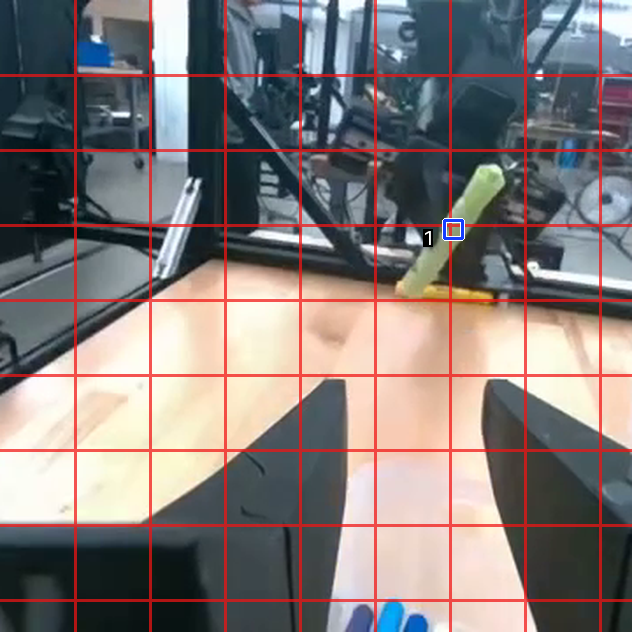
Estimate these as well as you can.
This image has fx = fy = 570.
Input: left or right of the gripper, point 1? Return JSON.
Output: {"value": "right"}
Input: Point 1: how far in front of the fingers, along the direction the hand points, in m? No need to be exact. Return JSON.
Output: {"value_m": 0.30}
